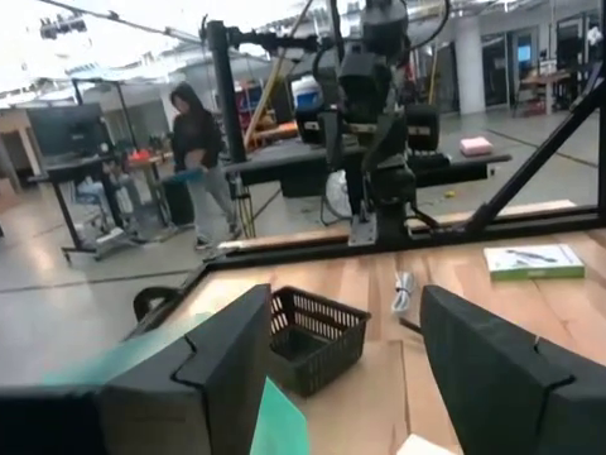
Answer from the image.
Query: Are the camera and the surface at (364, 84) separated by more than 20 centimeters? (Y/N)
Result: Y
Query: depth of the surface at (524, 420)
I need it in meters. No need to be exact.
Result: It's about 0.06 meters away.
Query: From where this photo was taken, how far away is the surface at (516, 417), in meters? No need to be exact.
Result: Close to 0.06 meters.
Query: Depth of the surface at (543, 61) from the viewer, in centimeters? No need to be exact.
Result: Roughly 413 centimeters from the viewpoint.
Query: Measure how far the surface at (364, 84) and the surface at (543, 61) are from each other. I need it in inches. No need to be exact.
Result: ~182 inches
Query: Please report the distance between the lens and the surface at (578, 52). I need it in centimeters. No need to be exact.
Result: Maybe 409 centimeters.
